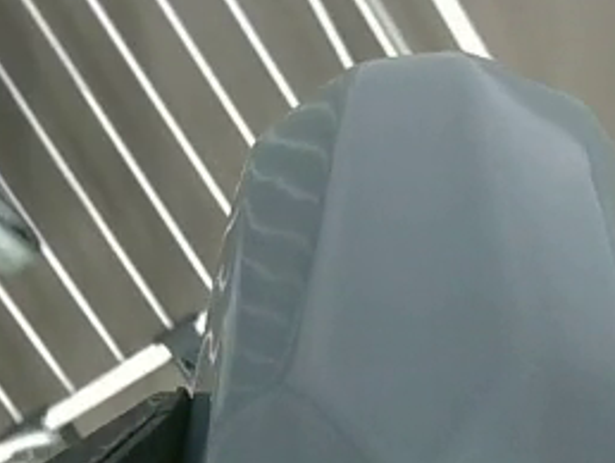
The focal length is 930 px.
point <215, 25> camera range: 43.8 centimeters
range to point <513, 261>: 11.4 centimeters
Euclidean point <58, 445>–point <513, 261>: 28.0 centimeters
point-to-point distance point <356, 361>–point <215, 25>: 35.0 centimeters
